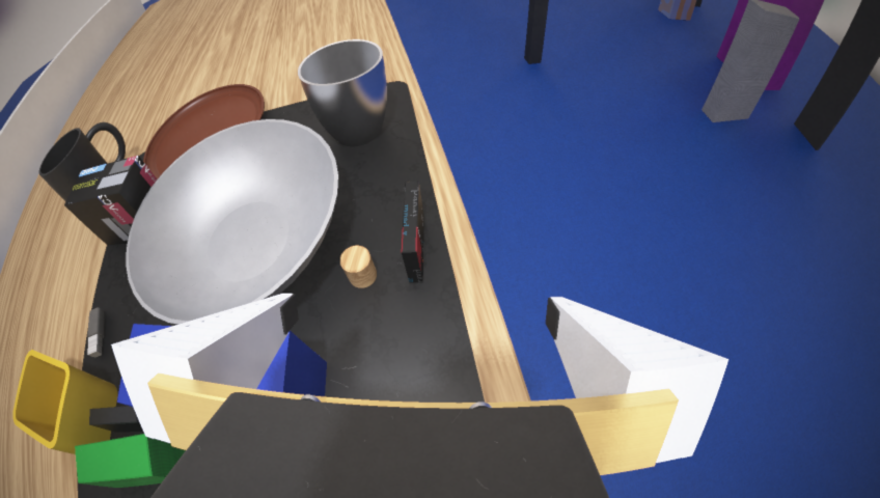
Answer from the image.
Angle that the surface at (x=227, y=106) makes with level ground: 0°
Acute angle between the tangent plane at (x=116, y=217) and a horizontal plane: 90°
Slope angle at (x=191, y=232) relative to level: 32°
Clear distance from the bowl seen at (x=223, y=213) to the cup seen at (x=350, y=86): 0.020 metres
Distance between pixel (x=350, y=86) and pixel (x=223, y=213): 0.164 metres
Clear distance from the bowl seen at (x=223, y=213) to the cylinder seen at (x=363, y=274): 0.017 metres
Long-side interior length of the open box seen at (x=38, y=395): 0.075 metres
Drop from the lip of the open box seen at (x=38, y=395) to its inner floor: 0.052 metres
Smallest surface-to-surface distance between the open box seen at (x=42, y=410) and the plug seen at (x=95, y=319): 0.018 metres
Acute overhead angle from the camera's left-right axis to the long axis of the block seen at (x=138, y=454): 19°
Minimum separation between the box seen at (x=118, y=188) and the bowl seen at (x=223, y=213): 0.008 metres
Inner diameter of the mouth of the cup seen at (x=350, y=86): 0.070 metres
